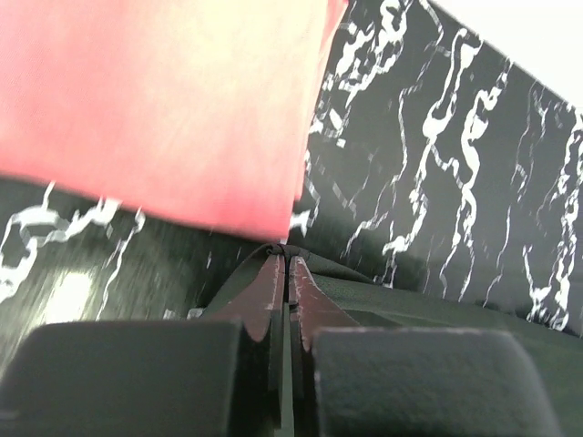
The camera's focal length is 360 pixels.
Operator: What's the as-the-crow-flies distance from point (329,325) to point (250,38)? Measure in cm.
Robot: 18.4 cm
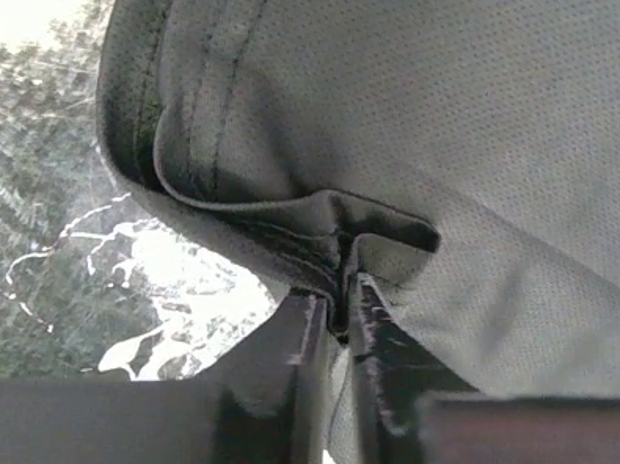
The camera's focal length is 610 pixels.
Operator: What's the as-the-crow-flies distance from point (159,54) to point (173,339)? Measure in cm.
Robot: 8.2 cm
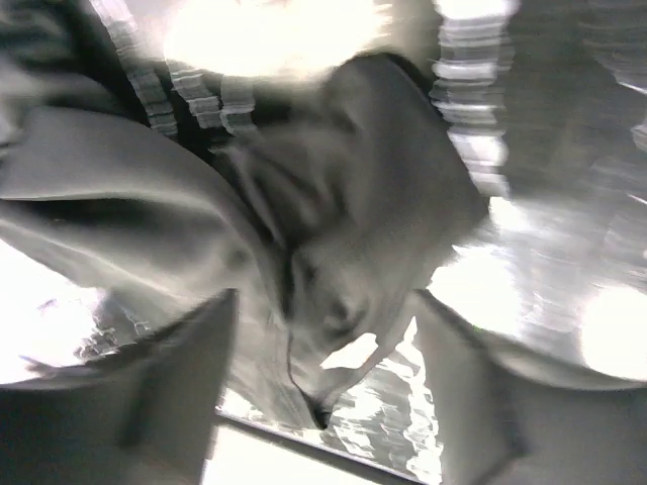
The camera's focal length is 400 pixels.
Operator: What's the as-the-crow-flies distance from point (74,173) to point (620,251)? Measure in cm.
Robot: 22.3 cm
